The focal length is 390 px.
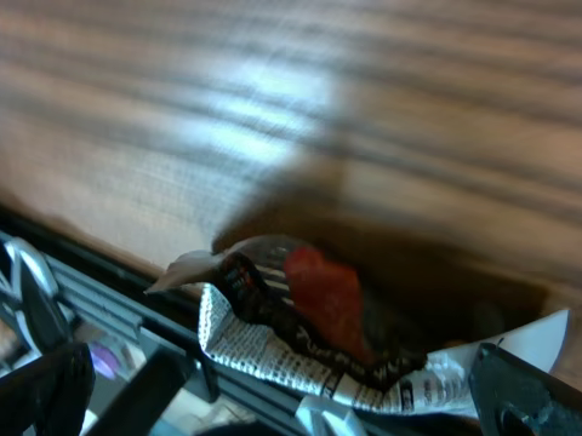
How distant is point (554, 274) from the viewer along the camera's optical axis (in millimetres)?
105

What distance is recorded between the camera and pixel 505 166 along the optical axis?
9.5 cm

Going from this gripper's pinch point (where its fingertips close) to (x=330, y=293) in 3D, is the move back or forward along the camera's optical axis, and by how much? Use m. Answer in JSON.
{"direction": "forward", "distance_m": 0.040}

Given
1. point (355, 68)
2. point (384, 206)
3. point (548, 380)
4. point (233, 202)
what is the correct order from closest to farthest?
1. point (548, 380)
2. point (355, 68)
3. point (384, 206)
4. point (233, 202)

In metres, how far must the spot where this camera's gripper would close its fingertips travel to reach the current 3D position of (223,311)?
0.049

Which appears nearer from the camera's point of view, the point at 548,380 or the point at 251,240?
the point at 548,380

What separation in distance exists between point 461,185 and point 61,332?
277mm

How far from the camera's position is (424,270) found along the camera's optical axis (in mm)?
125

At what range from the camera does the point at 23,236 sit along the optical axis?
24.6 centimetres

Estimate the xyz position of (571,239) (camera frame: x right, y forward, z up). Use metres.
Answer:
(0.069, 0.097, -0.005)

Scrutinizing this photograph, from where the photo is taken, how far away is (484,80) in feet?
0.281

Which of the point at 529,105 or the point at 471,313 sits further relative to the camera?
the point at 471,313

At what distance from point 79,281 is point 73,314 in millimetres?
51

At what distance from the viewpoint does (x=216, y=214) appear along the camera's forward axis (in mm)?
159

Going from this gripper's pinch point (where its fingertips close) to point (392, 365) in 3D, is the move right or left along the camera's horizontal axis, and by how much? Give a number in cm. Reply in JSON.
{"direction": "right", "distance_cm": 3.4}

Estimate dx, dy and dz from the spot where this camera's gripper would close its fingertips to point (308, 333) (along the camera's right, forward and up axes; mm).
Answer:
(8, 39, -5)

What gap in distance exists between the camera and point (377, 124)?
10.4cm

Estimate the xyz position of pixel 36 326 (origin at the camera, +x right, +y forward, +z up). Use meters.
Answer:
(-0.170, 0.258, -0.073)

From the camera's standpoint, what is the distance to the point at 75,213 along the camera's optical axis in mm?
220

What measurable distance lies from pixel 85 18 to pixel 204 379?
174 millimetres

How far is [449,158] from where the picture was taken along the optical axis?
0.100 meters

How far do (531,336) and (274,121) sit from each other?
0.305 ft

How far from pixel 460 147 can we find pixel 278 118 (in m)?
0.051

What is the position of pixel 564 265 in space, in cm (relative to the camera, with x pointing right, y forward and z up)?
(7.1, 10.2, -1.2)

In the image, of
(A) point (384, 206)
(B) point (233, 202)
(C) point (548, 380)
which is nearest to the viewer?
(C) point (548, 380)

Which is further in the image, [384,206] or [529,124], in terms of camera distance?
[384,206]
